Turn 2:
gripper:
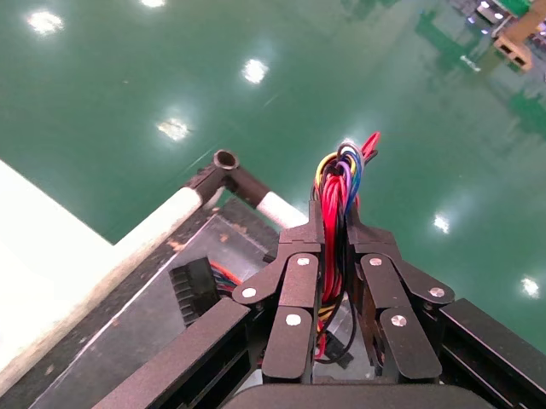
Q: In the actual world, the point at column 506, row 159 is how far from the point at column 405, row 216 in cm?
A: 153
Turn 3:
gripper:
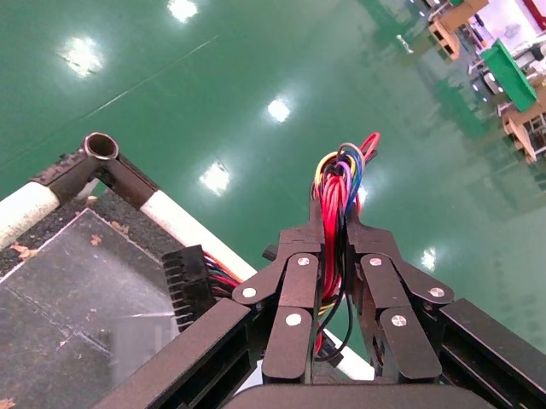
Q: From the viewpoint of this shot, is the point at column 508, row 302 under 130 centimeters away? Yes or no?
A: no
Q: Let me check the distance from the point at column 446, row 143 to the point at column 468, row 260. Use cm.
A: 124
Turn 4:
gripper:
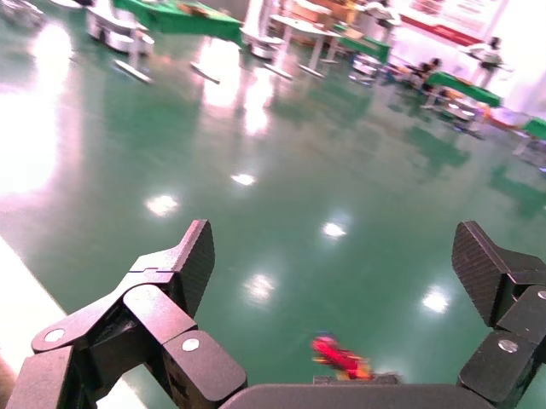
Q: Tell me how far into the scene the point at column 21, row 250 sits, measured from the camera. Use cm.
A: 160
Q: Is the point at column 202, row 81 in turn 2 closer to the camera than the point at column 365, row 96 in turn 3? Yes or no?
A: yes
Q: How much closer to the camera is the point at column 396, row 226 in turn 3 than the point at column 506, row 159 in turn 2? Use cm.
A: 49
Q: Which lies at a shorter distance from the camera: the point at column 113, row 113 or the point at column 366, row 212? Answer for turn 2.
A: point at column 113, row 113
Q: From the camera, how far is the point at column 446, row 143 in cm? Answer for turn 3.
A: 346
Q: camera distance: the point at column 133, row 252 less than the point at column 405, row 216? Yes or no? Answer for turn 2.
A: yes
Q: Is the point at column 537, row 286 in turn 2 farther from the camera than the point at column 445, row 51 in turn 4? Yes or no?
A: no
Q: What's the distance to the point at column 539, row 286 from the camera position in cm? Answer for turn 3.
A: 344
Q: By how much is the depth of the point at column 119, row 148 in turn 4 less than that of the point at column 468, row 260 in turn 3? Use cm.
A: 40
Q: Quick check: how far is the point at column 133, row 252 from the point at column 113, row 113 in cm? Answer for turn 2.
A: 141
